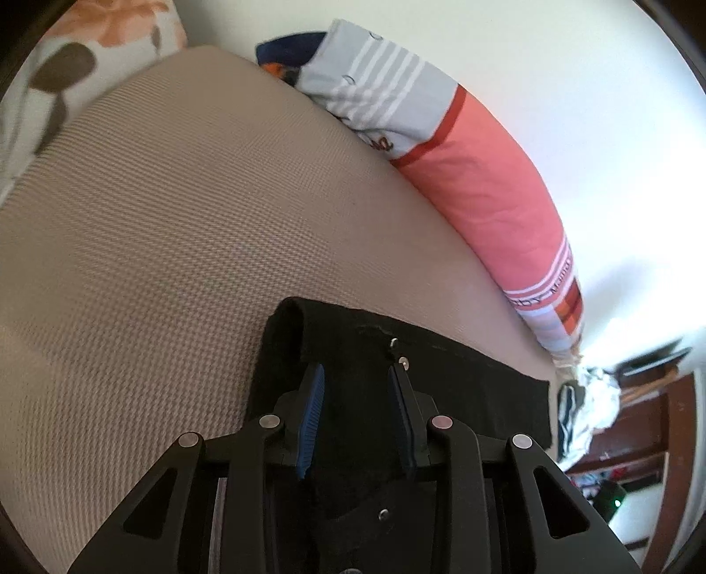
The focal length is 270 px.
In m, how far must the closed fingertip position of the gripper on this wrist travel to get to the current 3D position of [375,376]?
0.04

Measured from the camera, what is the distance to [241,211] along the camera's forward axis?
0.442ft

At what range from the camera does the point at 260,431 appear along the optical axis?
7.1 centimetres

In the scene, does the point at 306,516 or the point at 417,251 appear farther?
the point at 417,251

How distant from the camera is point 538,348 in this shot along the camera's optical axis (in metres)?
0.56

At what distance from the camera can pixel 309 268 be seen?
0.16 meters

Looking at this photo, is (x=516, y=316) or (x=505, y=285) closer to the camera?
(x=505, y=285)

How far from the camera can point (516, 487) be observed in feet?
0.16

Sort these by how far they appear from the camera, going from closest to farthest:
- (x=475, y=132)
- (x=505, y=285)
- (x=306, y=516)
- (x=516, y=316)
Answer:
(x=306, y=516)
(x=475, y=132)
(x=505, y=285)
(x=516, y=316)

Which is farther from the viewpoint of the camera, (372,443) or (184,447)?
(372,443)

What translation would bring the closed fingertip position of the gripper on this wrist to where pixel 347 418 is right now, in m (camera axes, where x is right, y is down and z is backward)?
(-0.004, 0.033, -0.011)

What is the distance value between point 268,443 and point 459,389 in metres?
0.21

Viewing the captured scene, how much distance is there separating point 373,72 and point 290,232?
0.18 metres

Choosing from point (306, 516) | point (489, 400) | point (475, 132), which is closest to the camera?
point (306, 516)

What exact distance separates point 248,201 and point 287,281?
5.2cm

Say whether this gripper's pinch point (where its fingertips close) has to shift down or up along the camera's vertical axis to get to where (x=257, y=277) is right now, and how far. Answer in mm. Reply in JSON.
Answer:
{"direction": "up", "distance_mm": 45}

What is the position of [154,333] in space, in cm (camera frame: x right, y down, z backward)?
(-8.4, 1.5, -9.0)

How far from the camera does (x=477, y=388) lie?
0.26m

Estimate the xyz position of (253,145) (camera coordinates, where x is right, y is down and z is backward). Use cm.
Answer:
(-6.7, -10.2, -15.1)

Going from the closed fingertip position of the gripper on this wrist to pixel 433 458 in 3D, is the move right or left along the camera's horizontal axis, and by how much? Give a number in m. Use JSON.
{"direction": "right", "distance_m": 0.023}

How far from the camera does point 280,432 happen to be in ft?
0.24

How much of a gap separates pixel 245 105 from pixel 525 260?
1.233 feet

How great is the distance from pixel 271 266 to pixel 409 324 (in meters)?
0.11

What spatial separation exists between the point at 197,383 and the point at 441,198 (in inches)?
11.12

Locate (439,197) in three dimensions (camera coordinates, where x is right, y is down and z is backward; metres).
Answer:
(0.095, -0.112, -0.275)

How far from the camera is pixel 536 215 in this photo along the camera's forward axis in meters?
0.28

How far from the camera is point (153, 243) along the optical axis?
0.321 ft
